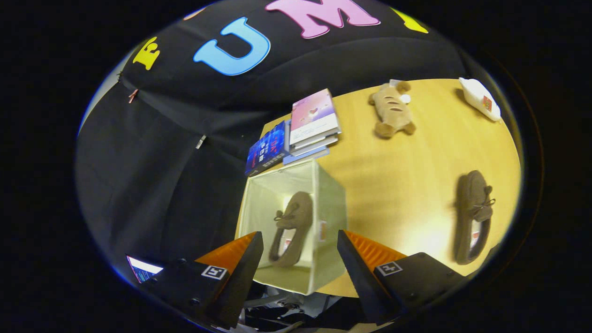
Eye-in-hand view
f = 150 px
I want to know how far the brown plush toy at (391,110) is from the camera.
A: 0.199 m
B: 0.339 m
Answer:
B
Find the depth of the wooden tabletop at (399,185).
A: 0.925 m
B: 1.608 m
C: 0.532 m
D: 0.306 m
Answer:
D
Please tell me the depth of pixel (210,266) as seen from the camera.
A: 0.136 m
B: 0.065 m
C: 0.031 m
D: 0.283 m
Answer:
B
When you look at this photo, can you tell me which of the two, the open storage box at (329,209) or pixel (323,261), is positioned farther away from the camera that took it?
A: the open storage box at (329,209)
B: pixel (323,261)
Answer:
A
Give the depth of pixel (216,208) relative to the camera.
A: 0.583 m
B: 0.380 m
C: 0.248 m
D: 0.894 m
Answer:
D
Next, the distance between the open storage box at (329,209) and pixel (323,261).
A: 0.178 m
B: 0.108 m
Answer:
B
So how far away from us is pixel (241,163) in this picture?
A: 1.136 m
B: 0.618 m
Answer:
A
